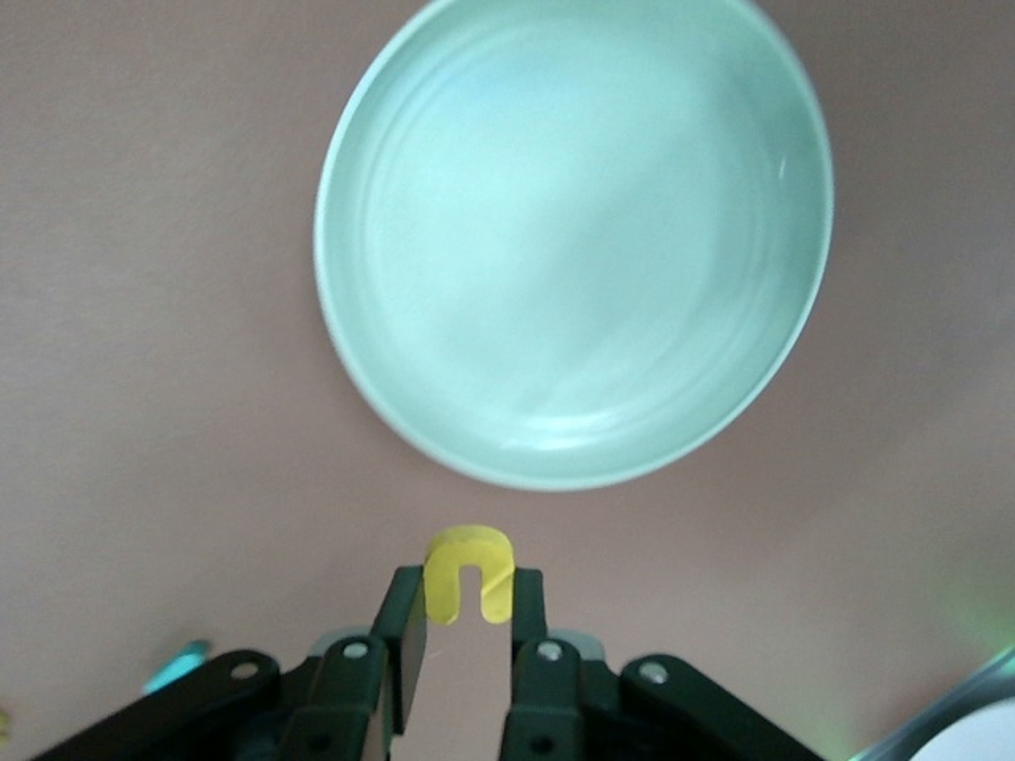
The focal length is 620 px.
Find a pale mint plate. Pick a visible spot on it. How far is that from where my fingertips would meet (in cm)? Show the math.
Where the fingertips would meet: at (470, 606), depth ≈ 16.4 cm
Pale mint plate: at (573, 225), depth ≈ 24.6 cm
Forward = object depth − fingertip depth = 24.6 − 16.4 = 8.2 cm
Right of the fingertips ≈ 3.6 cm
Down from the fingertips ≈ -12.3 cm
Straight-line distance = √(forward² + right² + down²) = √(8.2² + 3.6² + (-12.3)²) = 15.2 cm
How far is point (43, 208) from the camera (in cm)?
21.6
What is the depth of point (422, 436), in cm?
24.6
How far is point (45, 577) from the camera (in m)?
0.270
